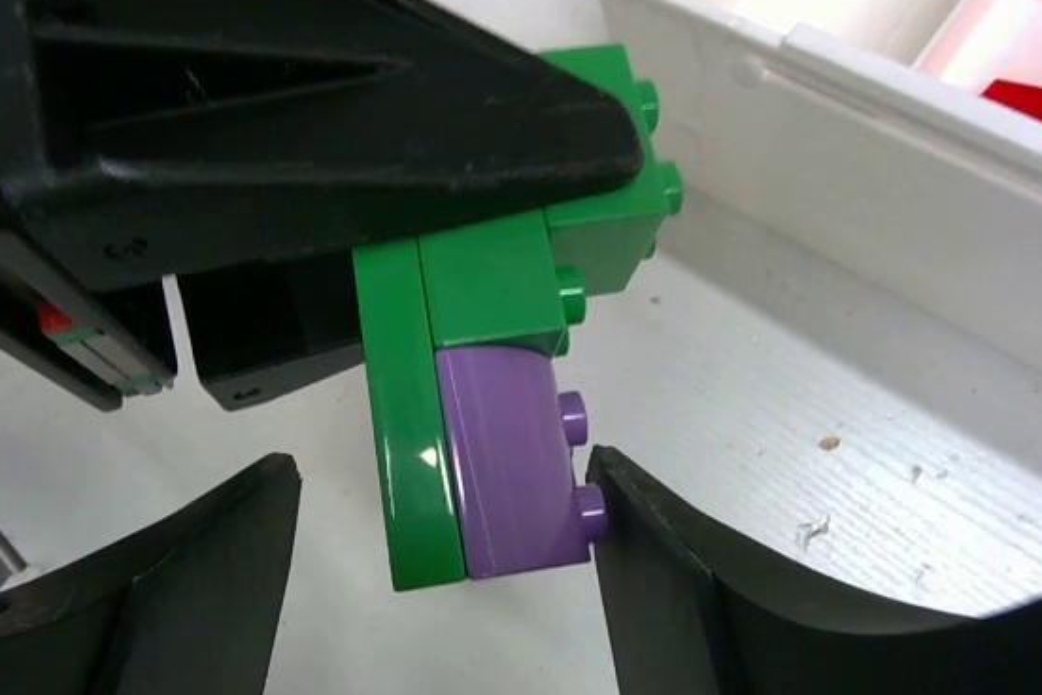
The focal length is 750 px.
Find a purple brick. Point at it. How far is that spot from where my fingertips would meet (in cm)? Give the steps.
Where the fingertips would meet: at (441, 466), depth: about 14.9 cm
Purple brick: at (516, 456), depth: about 10.2 cm
Forward = object depth - fingertip depth = 10.2 - 14.9 = -4.7 cm
Right of the fingertips: about 1.2 cm
Down from the fingertips: about -0.8 cm
Straight-line distance = sqrt(forward^2 + right^2 + down^2) = sqrt((-4.7)^2 + 1.2^2 + (-0.8)^2) = 4.9 cm
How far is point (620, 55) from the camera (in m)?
0.118
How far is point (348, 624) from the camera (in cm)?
24.1
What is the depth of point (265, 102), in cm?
10.1
